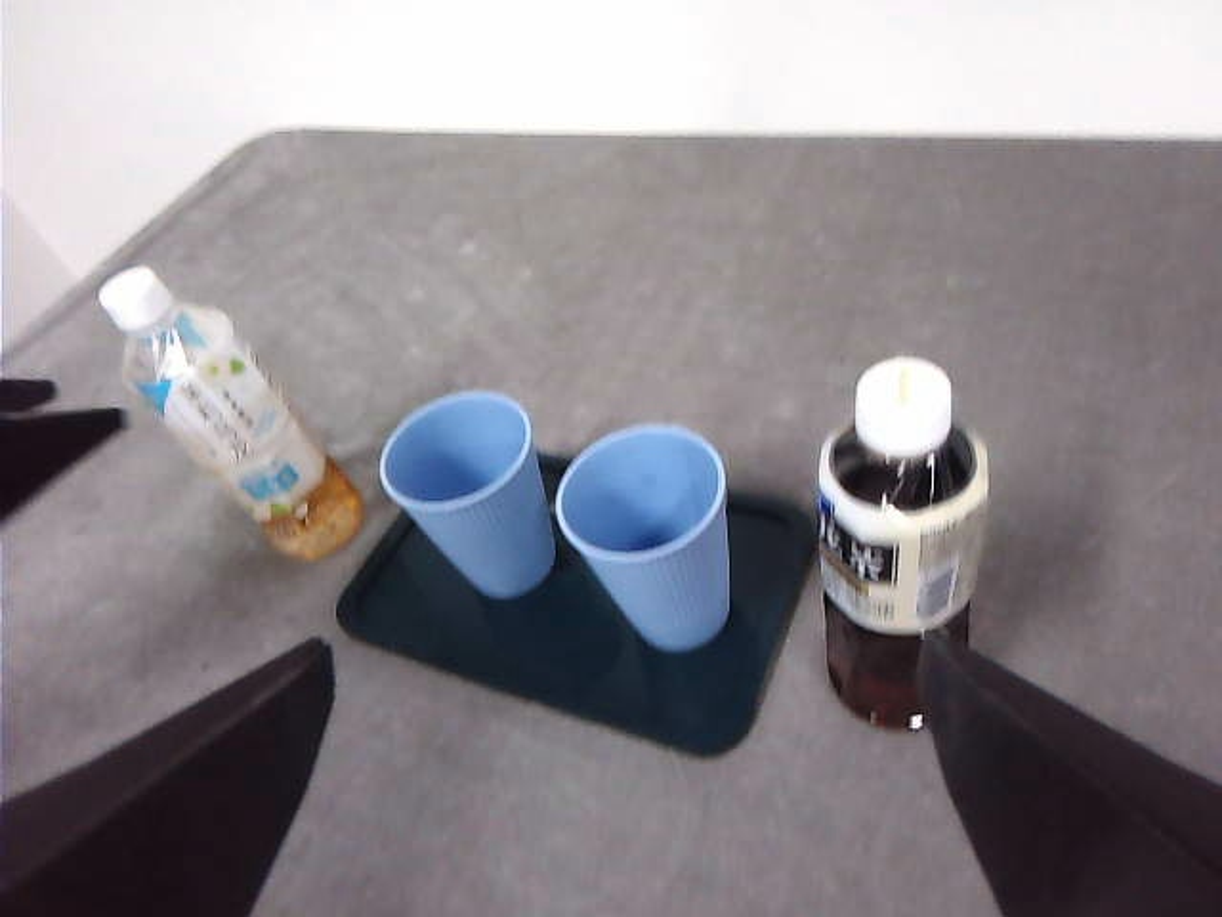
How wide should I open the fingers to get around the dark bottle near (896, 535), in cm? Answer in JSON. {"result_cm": 5.9}
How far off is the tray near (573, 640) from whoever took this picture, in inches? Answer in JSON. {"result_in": 19.0}
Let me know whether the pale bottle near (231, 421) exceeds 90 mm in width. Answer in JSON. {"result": false}
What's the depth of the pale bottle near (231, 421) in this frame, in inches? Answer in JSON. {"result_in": 18.7}
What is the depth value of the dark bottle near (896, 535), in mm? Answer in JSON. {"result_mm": 301}
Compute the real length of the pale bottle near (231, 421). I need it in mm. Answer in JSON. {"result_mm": 206}
